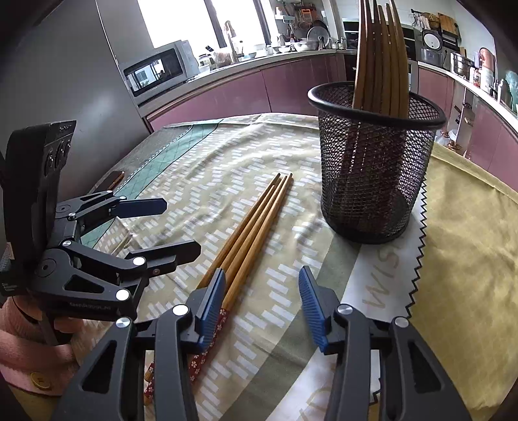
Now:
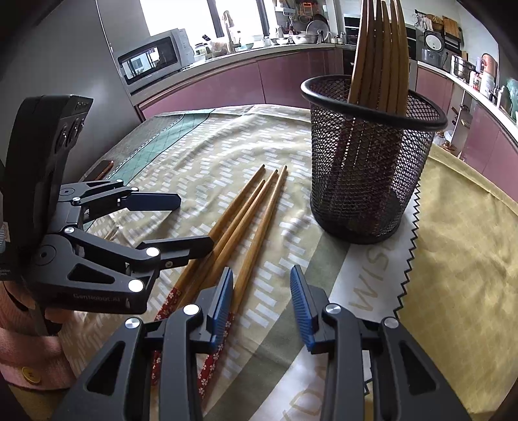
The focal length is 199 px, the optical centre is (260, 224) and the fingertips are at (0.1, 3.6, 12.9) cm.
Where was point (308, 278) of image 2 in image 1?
[320, 279]
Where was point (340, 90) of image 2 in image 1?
[344, 96]
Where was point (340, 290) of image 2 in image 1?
[353, 289]
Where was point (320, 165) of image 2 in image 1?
[330, 169]
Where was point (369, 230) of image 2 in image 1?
[379, 230]
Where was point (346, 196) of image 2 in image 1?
[355, 197]
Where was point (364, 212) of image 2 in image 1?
[373, 213]
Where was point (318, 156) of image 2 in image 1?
[327, 161]
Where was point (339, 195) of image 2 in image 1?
[349, 197]
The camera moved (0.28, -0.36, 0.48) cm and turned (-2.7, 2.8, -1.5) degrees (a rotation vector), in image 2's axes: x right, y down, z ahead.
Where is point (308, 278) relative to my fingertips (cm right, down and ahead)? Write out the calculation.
Match in image 1: (320, 279)
Lens distortion: small
Without the rotation = (320, 279) rotated by (2.7, -2.8, 1.5) degrees = (308, 270)
Shift in y = 270 - 278 = -8 px, too small to triangulate
Estimated depth ~ 12.4 cm
Right of the camera ~ 3.1 cm
Down from the camera ~ 3.5 cm
Offset = (right, down, depth) - fingertips = (3.1, 3.5, 12.4) - (0.1, 3.6, 12.9) = (3.0, -0.1, -0.5) cm
Would the fingertips close on that exact spot? maybe
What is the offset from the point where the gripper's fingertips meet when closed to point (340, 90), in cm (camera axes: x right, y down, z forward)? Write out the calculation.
Match in image 1: (344, 96)
Lens distortion: too large to triangulate
Estimated depth ~ 11.1 cm
Right of the camera ~ 5.8 cm
Down from the camera ~ -9.7 cm
Offset = (right, down, depth) - fingertips = (5.8, -9.7, 11.1) - (0.1, 3.6, 12.9) = (5.7, -13.3, -1.8) cm
Would the fingertips close on that exact spot? no
